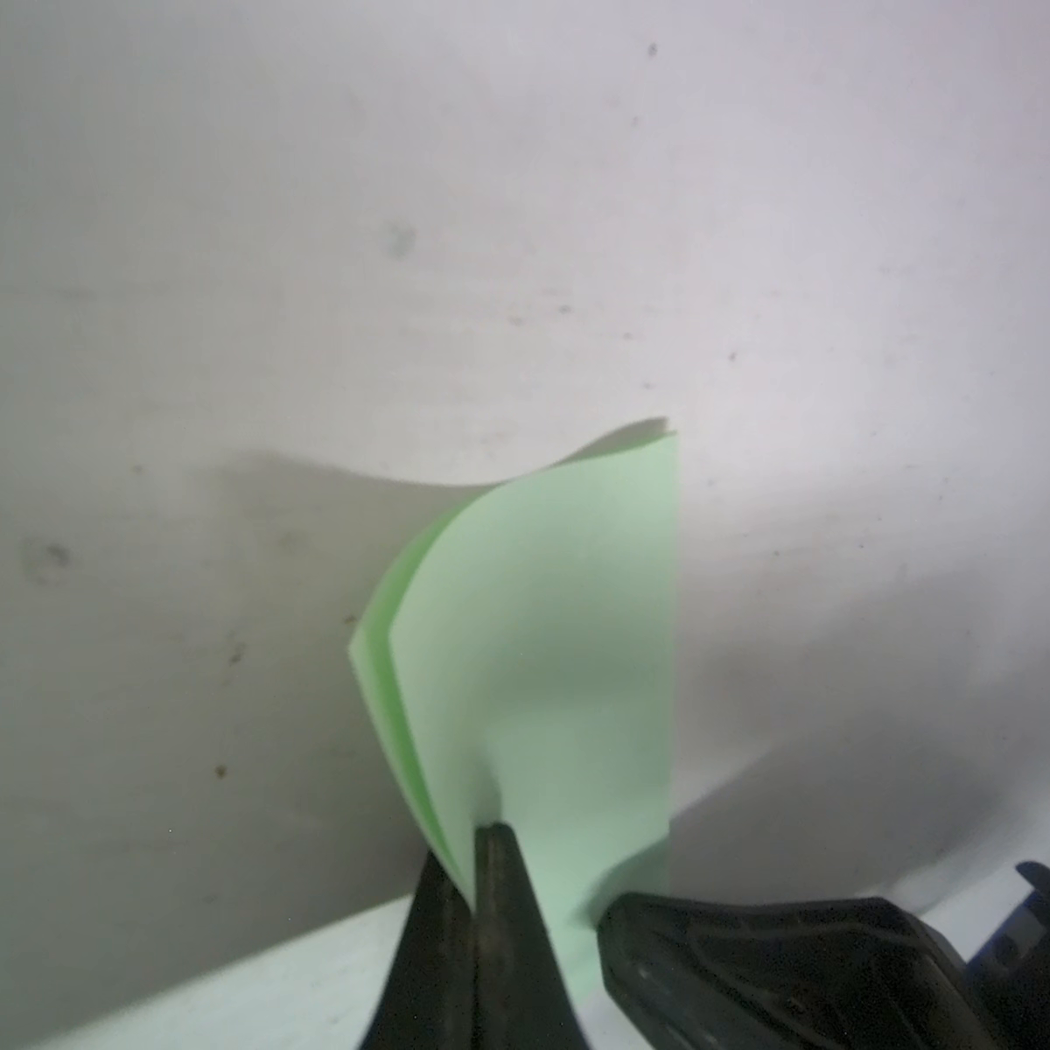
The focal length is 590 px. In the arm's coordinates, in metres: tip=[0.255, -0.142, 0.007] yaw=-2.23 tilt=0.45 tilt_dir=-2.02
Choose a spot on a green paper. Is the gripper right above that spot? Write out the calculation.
Green paper: pixel (551, 654)
Spot straight below the gripper: (473, 832)
Gap right in the image ~ 0.013 m
Gap up in the image ~ 0.031 m
Image right, in the arm's axes = (cos(yaw), sin(yaw)) = (cos(-2.23), sin(-2.23)) = (-0.612, -0.790)
Image up, in the arm's axes = (-sin(yaw), cos(yaw)) = (0.790, -0.612)
Move = gap right * image right + gap up * image up = 0.013 * (-0.612, -0.790) + 0.031 * (0.790, -0.612) = (0.017, -0.029) m
New position = tip + move = (0.255, -0.142) + (0.017, -0.029) = (0.272, -0.171) m
Length of the move = sqrt(0.017**2 + (-0.029)**2) = 0.034 m
Lined up (within 0.02 m)? 0.034 >= 0.02, so no
